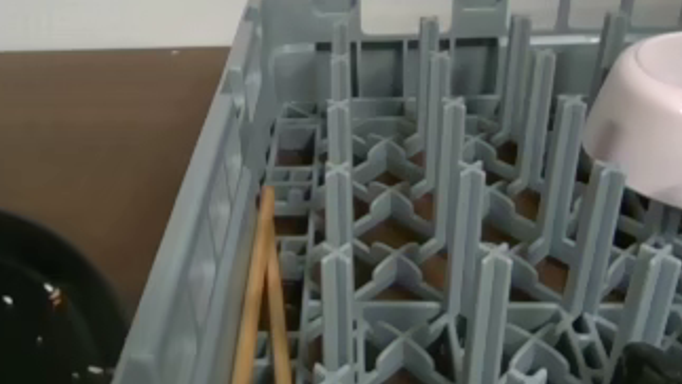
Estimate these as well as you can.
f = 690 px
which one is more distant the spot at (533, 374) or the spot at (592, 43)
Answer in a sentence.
Depth comparison of the spot at (533, 374) and the spot at (592, 43): the farther is the spot at (592, 43).

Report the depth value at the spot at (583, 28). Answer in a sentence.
The spot at (583, 28) has a depth from the camera of 492 millimeters.

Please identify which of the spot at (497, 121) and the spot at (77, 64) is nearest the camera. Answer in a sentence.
The spot at (497, 121) and the spot at (77, 64) differ in depth, and the closer of them is the spot at (497, 121).

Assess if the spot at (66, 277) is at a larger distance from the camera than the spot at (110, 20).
No.

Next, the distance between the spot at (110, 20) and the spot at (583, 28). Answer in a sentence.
The actual distance between the spot at (110, 20) and the spot at (583, 28) is close to 408 millimeters.

